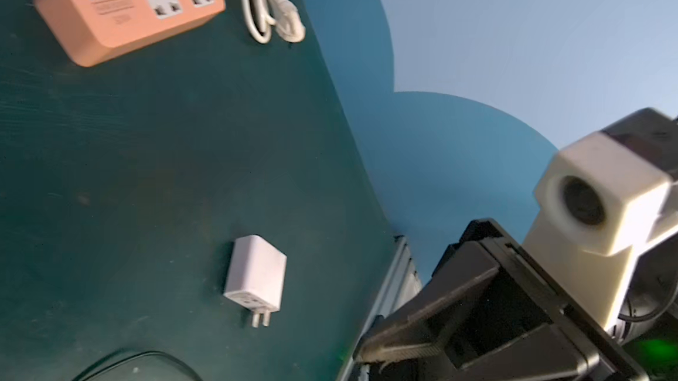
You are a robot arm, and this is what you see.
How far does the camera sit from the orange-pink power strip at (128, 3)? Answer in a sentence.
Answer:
The estimated depth of the orange-pink power strip at (128, 3) from the camera is 10.7 inches.
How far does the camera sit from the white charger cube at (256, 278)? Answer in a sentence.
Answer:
The estimated depth of the white charger cube at (256, 278) from the camera is 13.2 inches.
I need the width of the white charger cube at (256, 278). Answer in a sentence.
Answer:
The breadth of the white charger cube at (256, 278) is about 2.0 inches.
